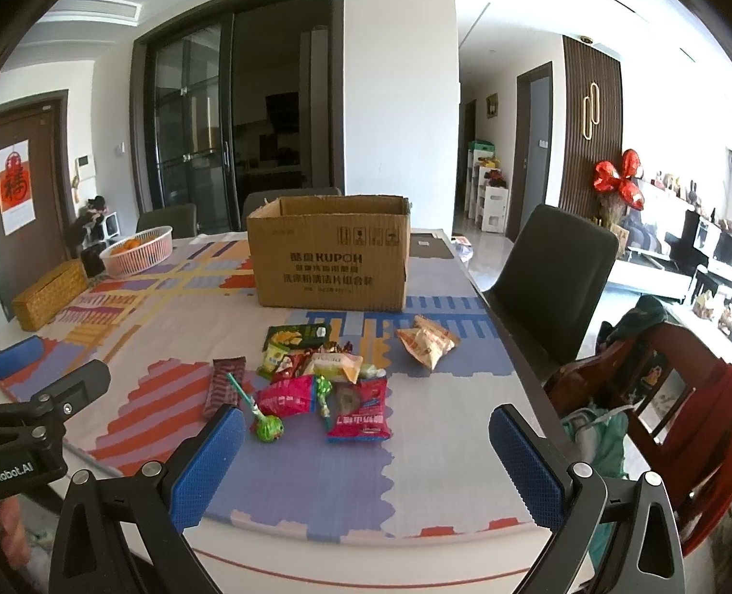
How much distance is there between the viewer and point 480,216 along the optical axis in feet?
11.844

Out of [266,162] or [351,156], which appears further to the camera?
[266,162]

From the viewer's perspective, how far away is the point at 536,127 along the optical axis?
2.632 m

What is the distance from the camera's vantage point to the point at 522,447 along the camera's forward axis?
0.075 metres

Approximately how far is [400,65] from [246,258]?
1.308 meters

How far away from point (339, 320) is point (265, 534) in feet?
1.007

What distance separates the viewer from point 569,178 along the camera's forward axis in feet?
6.404

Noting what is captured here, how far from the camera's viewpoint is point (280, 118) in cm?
268.2

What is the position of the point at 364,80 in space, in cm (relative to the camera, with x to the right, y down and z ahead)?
(-0.8, -113.1, 124.2)

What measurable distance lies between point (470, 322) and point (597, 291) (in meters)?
0.409

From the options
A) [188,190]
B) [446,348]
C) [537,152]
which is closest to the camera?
[446,348]

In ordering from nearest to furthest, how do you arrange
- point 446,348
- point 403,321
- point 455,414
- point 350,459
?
point 350,459
point 455,414
point 446,348
point 403,321

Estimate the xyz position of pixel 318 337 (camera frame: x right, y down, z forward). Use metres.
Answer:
(-0.061, 0.051, 0.374)

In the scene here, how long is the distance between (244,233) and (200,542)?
0.882 metres

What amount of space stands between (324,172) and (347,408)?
5.374 feet

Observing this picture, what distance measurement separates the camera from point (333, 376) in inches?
11.83

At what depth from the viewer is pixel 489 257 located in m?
2.766

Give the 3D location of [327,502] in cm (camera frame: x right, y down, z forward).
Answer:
(-3.1, 16.0, 19.1)

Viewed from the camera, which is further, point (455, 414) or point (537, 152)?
point (537, 152)

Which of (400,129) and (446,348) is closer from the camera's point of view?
(446,348)

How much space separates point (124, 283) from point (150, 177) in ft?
5.346

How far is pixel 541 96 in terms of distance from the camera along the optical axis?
2.302 metres

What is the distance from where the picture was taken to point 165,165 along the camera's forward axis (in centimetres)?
161.9
